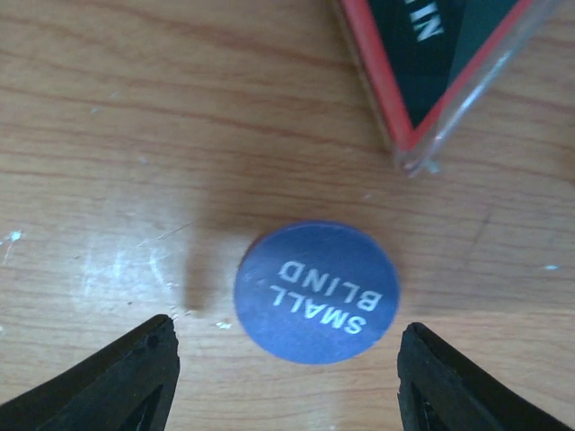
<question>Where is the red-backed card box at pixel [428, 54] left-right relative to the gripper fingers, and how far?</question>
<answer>Roughly 2.9 cm right for the red-backed card box.</answer>
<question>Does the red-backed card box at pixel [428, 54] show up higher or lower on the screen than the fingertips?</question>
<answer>In the picture, the red-backed card box at pixel [428, 54] appears higher than the fingertips.</answer>
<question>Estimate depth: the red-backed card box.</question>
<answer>7.6 cm or so.</answer>
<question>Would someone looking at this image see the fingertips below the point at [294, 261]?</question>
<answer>Yes.</answer>
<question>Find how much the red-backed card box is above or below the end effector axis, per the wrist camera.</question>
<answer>6.9 cm up relative to the gripper axis.</answer>
